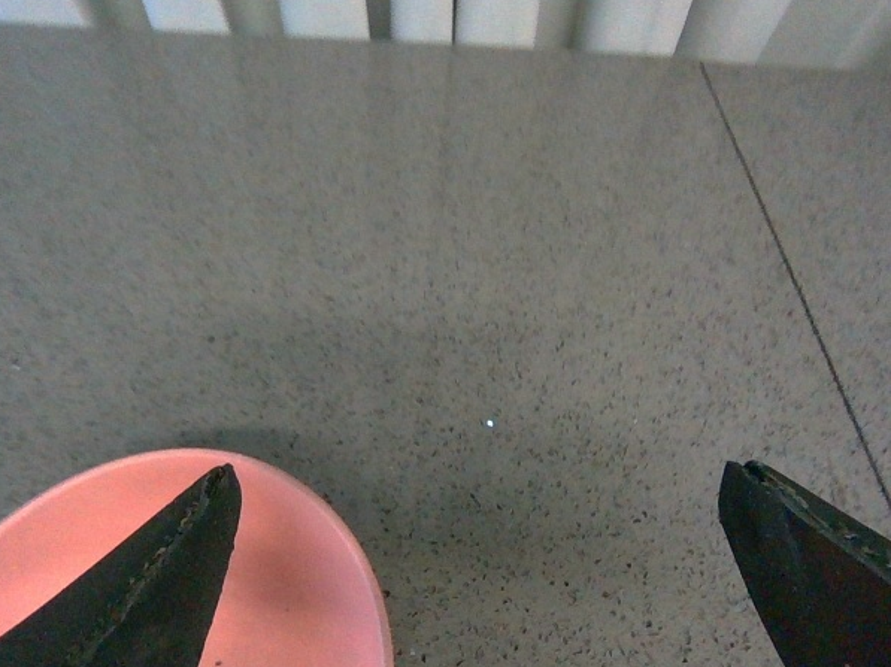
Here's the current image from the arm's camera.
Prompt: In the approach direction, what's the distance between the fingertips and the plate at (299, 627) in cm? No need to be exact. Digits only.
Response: 6

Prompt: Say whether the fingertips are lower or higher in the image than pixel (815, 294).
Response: lower

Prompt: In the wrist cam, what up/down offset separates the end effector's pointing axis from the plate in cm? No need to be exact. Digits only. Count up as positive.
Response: -13

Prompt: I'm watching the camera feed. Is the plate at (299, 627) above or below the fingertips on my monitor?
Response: below

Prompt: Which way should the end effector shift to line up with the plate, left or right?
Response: left

